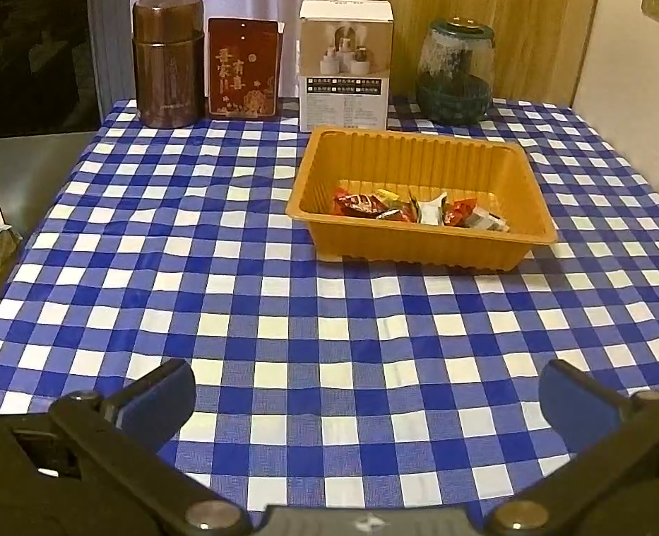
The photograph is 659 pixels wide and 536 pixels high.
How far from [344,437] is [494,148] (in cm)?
42.7

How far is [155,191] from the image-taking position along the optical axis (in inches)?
25.04

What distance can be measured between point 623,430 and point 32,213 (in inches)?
49.18

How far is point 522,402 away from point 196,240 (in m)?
0.372

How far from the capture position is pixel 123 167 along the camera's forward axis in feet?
2.220

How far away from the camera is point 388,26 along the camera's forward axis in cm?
67.7

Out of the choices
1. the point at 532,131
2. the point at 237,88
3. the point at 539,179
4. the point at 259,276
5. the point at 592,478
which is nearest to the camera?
the point at 592,478

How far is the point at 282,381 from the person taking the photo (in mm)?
428

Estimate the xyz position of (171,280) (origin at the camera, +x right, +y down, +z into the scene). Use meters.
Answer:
(-0.159, 0.013, 0.513)

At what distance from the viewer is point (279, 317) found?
0.489 metres

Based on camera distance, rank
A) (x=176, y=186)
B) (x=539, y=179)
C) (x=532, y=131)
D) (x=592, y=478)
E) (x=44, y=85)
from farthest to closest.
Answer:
(x=44, y=85)
(x=532, y=131)
(x=539, y=179)
(x=176, y=186)
(x=592, y=478)

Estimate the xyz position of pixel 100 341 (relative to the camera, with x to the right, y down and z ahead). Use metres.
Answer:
(-0.206, 0.067, 0.440)

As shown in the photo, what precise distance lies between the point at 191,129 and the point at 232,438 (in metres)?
0.539

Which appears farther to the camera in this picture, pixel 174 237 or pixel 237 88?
pixel 237 88

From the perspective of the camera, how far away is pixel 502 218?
0.622 m

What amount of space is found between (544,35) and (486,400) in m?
0.729

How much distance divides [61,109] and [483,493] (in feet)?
3.268

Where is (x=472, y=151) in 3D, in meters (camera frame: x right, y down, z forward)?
(0.181, -0.148, 0.645)

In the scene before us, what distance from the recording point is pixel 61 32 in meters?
0.829

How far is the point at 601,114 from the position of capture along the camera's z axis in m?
0.839

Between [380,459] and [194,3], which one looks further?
[194,3]

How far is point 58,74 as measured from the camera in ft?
2.900

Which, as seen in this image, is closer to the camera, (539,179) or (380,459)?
(380,459)
